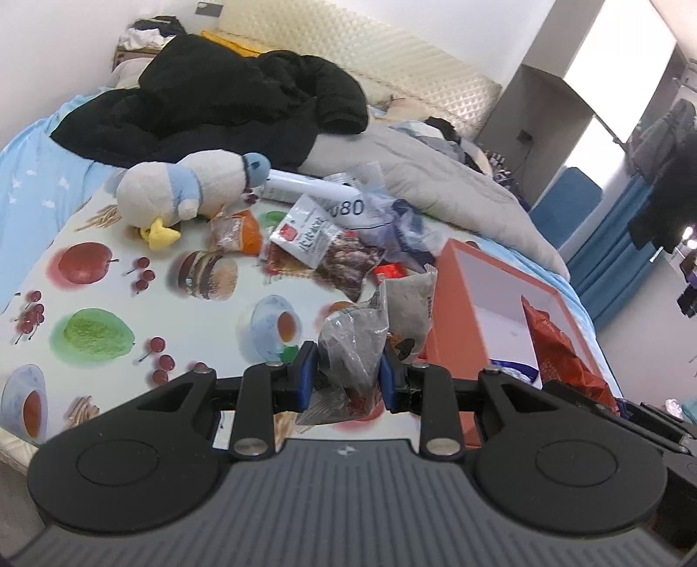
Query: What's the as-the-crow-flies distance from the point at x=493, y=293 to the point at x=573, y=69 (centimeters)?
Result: 163.4 centimeters.
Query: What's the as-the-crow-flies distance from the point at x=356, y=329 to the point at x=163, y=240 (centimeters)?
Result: 36.8 centimeters.
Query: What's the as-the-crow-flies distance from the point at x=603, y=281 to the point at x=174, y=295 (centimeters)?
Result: 259.5 centimeters.
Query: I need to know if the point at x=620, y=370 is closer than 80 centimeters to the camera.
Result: Nope.
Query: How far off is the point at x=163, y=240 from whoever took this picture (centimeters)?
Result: 39.2 centimeters.
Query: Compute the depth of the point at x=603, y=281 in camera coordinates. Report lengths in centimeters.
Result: 187.0 centimeters.
